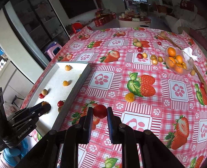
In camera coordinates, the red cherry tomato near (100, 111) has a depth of 106 millimetres.
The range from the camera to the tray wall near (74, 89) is 242 millimetres.
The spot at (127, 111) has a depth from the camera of 193 millimetres.
